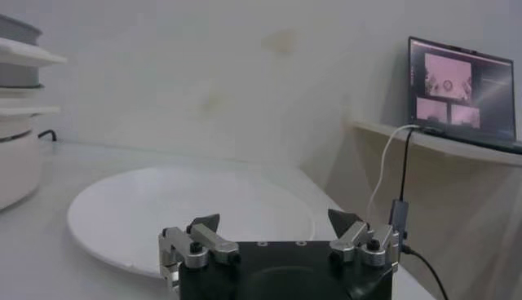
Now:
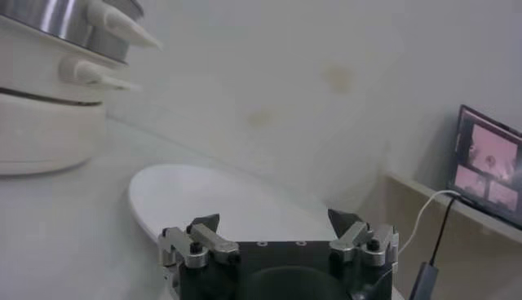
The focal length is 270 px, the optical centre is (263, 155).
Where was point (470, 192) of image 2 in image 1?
[432, 121]
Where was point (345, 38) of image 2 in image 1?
[276, 0]
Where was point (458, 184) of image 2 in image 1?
[420, 116]
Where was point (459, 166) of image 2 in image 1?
[418, 98]
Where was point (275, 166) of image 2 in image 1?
[242, 145]
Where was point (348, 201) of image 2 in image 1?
[323, 160]
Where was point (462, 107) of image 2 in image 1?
[410, 39]
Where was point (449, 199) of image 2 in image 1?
[407, 133]
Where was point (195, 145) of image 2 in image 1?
[158, 146]
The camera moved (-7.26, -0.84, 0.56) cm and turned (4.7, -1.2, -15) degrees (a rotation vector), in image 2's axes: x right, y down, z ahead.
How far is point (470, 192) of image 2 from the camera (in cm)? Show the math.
Match in image 1: (432, 121)
Lens distortion: small
With the camera's turn undone = (432, 121) rotated by (-4.7, 1.2, 15) degrees = (440, 189)
Parallax in x = 440 - 470 = -30 px
Pixels from centre = 440 - 263 = 177 px
Depth = (focal length · move right - pixels from centre · move ahead) / parallax = (270 · (-7.26) - 177 · 0.56) / (-30) = (-1960.2 - 99.12) / (-30) = -2059.32 / (-30) = 68.6 cm
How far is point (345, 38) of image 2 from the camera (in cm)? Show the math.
Match in image 1: (276, 0)
Lens distortion: small
With the camera's turn undone = (276, 0) rotated by (-4.7, 1.2, 15) degrees = (316, 36)
Parallax in x = 316 - 345 = -29 px
Pixels from centre = 316 - 263 = 53 px
Depth = (focal length · move right - pixels from centre · move ahead) / parallax = (270 · (-7.26) - 53 · 0.56) / (-29) = (-1960.2 - 29.68) / (-29) = -1989.88 / (-29) = 68.6 cm
